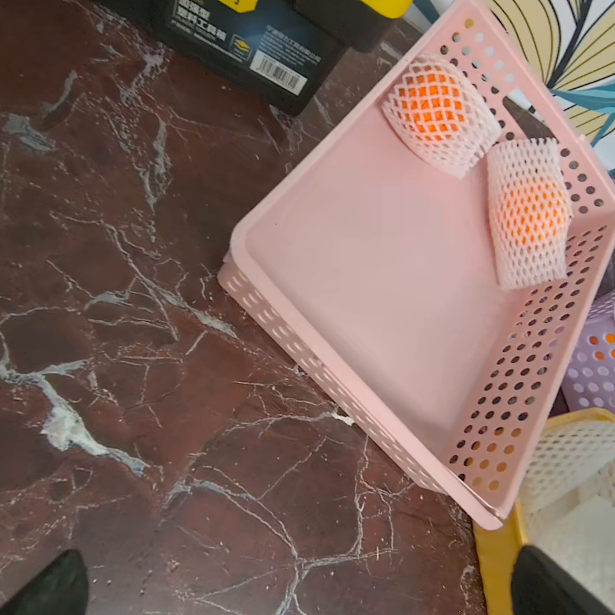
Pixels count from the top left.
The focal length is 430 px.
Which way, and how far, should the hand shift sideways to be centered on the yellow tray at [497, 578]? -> Probably 16.2 cm to the right.
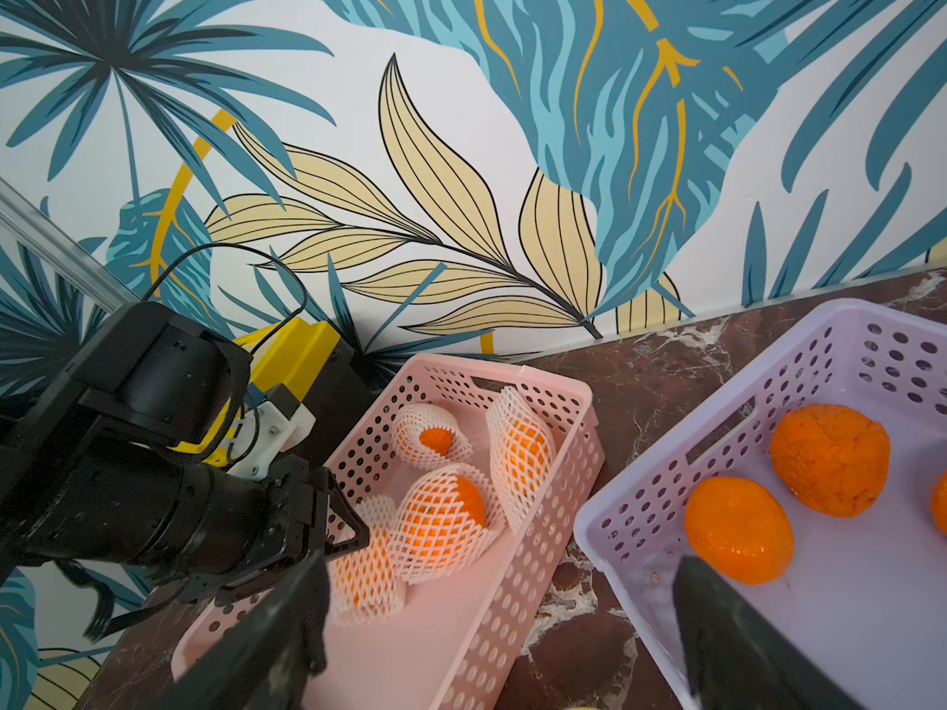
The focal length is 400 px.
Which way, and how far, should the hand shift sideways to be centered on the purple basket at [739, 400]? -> Probably 16.7 cm to the right.
